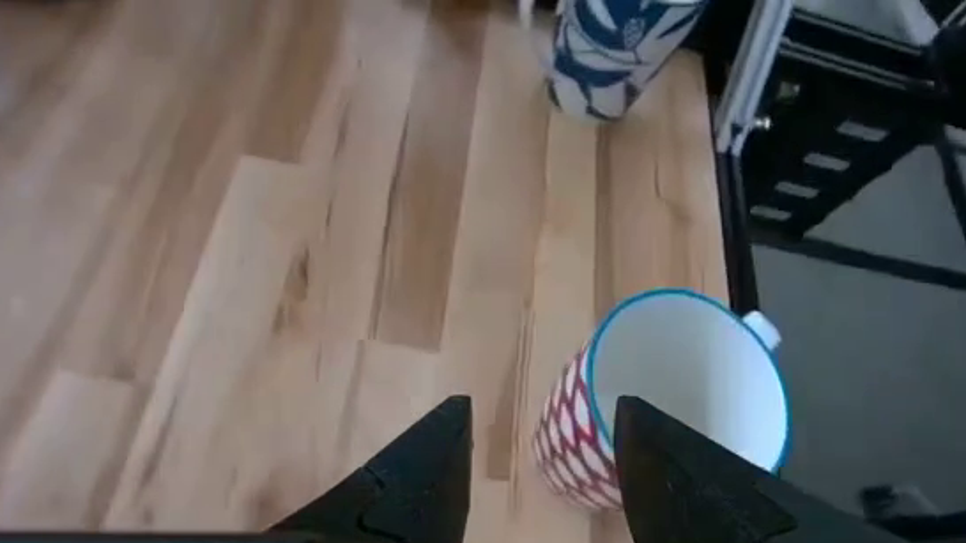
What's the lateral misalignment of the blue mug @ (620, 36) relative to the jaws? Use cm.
Right 6.1cm.
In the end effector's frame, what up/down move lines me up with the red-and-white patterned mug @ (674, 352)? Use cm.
Down 3.3cm.
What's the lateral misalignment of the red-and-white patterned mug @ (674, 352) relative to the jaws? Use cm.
Right 5.9cm.
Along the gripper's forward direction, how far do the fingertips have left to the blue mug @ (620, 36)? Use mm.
Roughly 284mm.
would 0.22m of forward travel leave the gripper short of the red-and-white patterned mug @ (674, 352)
No.
